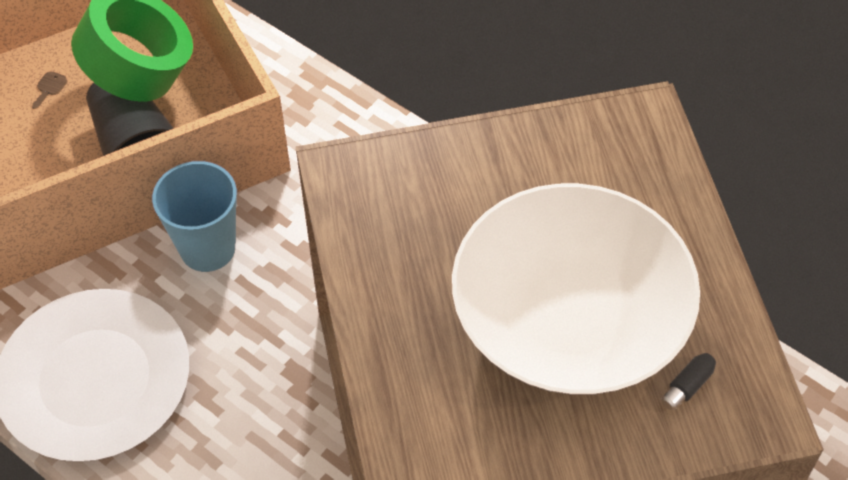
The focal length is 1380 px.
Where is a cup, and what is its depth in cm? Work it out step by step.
Pixel: (199, 205)
Edge pixels: (194, 162), (194, 269)
Apparent size = 269 − 162 = 107 px
Physical size ≈ 10.6 cm
Distance = focal length × physical size / apparent size = 1380 × 10.6 / 107 = 136.7 cm
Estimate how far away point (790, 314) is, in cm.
221.0
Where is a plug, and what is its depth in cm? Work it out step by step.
Pixel: (689, 380)
Edge pixels: (665, 406), (711, 356)
Apparent size = √((711 − 665)² + (406 − 356)²) = 68 px
Physical size ≈ 5.0 cm
Distance = focal length × physical size / apparent size = 1380 × 5.0 / 68 = 101.5 cm
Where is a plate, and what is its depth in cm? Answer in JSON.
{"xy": [92, 374], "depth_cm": 128.3}
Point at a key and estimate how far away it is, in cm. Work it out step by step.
Pixel: (49, 86)
Edge pixels: (33, 108), (58, 74)
Apparent size = √((58 − 33)² + (108 − 74)²) = 42 px
Physical size ≈ 4.7 cm
Distance = focal length × physical size / apparent size = 1380 × 4.7 / 42 = 154.4 cm
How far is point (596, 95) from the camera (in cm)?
113.0
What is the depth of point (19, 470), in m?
2.068
